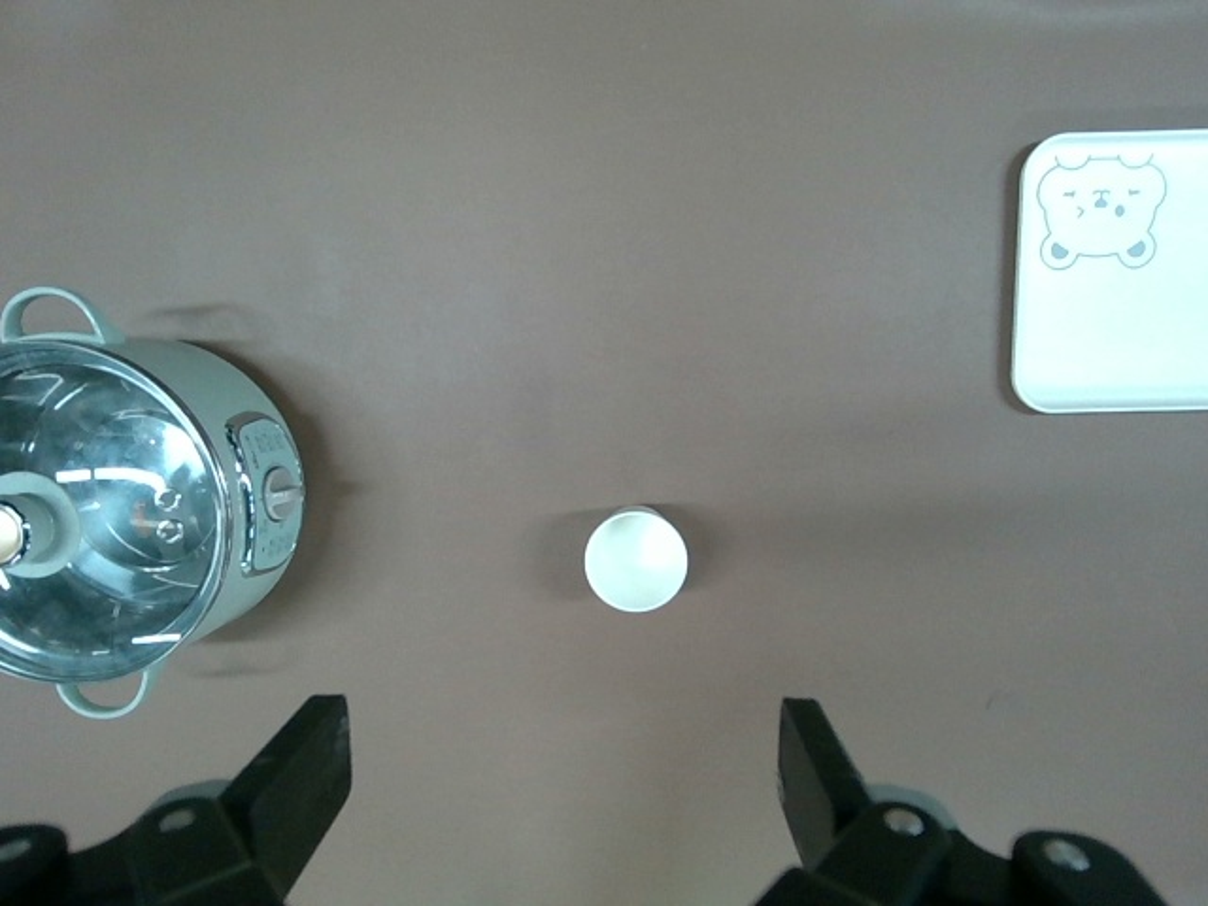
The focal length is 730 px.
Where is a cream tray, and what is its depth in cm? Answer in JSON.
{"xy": [1112, 321], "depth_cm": 59.7}
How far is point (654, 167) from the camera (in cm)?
59.4
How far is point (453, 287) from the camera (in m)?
0.609
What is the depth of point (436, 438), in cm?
62.4
